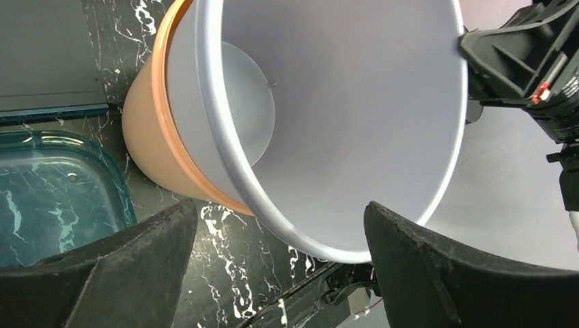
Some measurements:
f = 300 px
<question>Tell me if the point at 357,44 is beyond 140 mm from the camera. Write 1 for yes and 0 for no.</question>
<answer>1</answer>
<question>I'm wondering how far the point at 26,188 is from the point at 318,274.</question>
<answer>Around 520 mm.</answer>
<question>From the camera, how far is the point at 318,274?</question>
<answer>Around 634 mm.</answer>
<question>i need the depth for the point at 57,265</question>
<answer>Around 66 mm.</answer>
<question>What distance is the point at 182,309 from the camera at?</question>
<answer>Around 450 mm.</answer>
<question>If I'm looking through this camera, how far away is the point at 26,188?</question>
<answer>Around 347 mm.</answer>
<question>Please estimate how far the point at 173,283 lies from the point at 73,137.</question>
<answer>Around 359 mm.</answer>
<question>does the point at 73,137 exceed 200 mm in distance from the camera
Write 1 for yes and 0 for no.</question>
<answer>1</answer>
